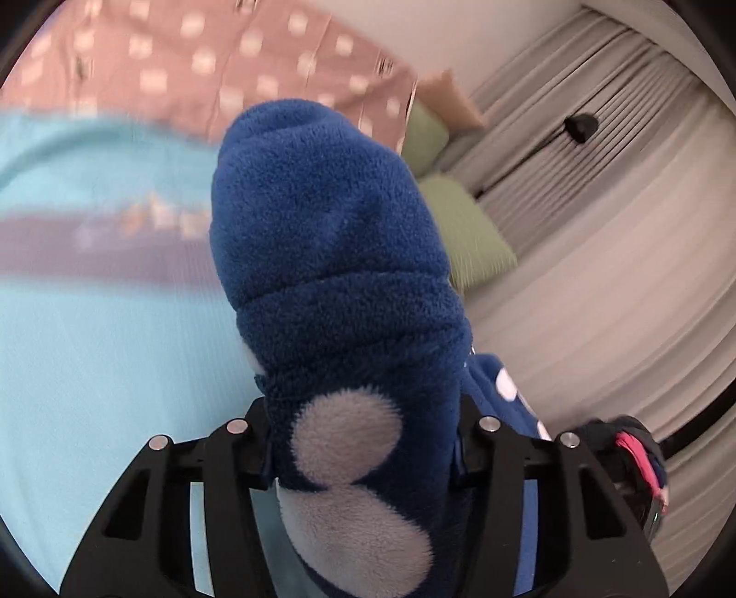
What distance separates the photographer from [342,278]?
68 mm

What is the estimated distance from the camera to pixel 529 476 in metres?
0.07

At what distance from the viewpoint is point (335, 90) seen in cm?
71.1

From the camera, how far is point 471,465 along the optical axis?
0.07 metres

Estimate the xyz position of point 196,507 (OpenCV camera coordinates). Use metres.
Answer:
(-0.096, 0.116, 0.107)

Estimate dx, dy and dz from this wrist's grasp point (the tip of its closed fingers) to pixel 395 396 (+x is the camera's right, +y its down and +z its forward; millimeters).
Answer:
(7, -11, -62)

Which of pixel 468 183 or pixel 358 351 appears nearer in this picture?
pixel 358 351

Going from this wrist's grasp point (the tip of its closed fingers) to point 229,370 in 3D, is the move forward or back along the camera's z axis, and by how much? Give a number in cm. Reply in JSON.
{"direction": "forward", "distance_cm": 5.7}

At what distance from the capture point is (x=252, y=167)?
70 millimetres

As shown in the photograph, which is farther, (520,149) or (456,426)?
(520,149)

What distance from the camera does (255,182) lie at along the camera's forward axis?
0.07 m

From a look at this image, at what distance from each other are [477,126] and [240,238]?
1.45m

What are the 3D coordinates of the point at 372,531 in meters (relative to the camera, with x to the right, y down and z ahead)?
(0.002, 0.070, 0.065)

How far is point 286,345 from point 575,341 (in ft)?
4.00

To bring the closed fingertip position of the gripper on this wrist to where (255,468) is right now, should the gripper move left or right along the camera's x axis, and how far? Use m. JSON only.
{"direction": "left", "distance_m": 0.031}

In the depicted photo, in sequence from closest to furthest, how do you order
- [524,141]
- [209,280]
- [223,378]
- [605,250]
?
[223,378] < [209,280] < [605,250] < [524,141]

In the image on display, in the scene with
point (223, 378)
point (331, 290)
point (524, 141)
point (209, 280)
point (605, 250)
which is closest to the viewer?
point (331, 290)

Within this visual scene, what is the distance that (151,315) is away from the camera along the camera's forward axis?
0.537 feet

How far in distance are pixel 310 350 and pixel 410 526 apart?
2.49 inches

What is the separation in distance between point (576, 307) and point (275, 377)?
1.21 m

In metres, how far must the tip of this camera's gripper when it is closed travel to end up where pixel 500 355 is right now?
1.17

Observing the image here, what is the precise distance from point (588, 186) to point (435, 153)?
0.72 meters

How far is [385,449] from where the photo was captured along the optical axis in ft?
0.23

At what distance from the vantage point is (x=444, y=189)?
113.9 centimetres

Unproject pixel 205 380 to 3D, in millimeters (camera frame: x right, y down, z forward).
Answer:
(-112, 55, 170)

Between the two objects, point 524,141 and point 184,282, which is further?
point 524,141

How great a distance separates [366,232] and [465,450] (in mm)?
69
